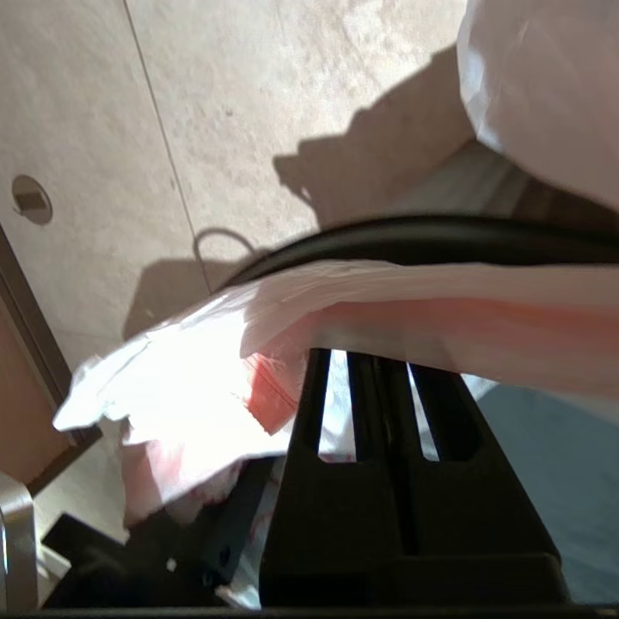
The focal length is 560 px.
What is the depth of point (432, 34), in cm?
35.4
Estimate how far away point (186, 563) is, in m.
0.23
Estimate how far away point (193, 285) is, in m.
0.58
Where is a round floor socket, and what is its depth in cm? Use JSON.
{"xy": [30, 196], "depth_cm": 62.2}
